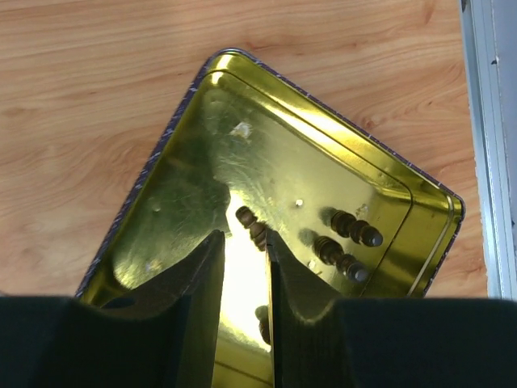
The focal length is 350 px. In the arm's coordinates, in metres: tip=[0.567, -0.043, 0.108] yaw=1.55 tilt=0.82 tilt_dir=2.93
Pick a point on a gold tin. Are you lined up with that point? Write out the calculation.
Gold tin: pixel (258, 149)
Spot straight below the gripper: (224, 214)
Error right in the picture ~ 0.022 m
Error up in the picture ~ 0.041 m
Picture right, in the arm's axes = (cos(yaw), sin(yaw)) = (cos(1.55), sin(1.55)) = (0.021, 1.000)
Picture up, in the arm's axes = (-sin(yaw), cos(yaw)) = (-1.000, 0.021)
Move = error right * picture right + error up * picture up = 0.022 * (0.021, 1.000) + 0.041 * (-1.000, 0.021) = (-0.041, 0.023) m
New position = tip + move = (0.567, -0.043) + (-0.041, 0.023) = (0.526, -0.020) m
Length of the move = sqrt((-0.041)**2 + 0.023**2) = 0.047 m
Lined up (within 0.02 m)? 0.047 >= 0.02, so no
